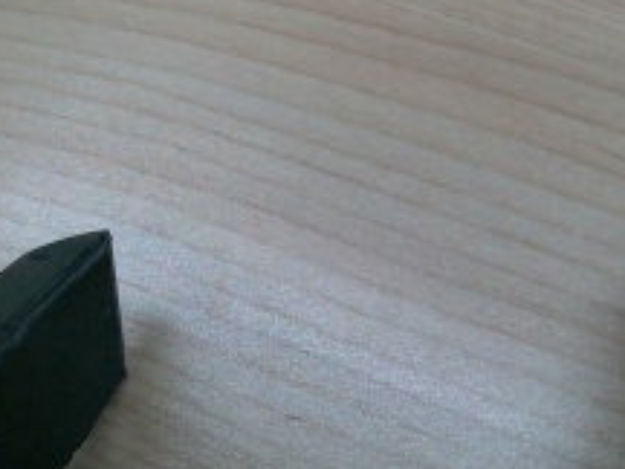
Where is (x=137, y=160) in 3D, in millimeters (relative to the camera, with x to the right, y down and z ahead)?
(-32, -14, 116)

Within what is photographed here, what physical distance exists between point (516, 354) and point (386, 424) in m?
0.023

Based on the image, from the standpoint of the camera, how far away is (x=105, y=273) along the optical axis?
0.083 meters

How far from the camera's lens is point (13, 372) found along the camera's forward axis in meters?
0.064

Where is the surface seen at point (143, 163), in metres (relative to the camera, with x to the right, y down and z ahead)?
(-0.031, -0.013, 0.116)

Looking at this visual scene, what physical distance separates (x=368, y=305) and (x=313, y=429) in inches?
0.84

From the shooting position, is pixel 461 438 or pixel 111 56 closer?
pixel 461 438

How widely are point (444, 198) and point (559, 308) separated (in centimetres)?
2.7

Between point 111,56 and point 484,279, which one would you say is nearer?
point 484,279

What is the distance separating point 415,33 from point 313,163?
37 mm

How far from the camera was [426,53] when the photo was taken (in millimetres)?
124

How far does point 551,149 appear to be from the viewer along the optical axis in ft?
0.370

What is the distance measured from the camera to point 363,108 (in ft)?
0.390

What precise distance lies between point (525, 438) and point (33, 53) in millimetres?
116

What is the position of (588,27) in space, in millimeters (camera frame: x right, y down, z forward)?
(56, -42, 124)

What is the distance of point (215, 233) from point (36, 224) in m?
0.032

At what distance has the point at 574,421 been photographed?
0.093 meters

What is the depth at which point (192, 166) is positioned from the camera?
0.115m

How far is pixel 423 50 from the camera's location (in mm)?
124

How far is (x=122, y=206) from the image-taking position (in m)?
0.112
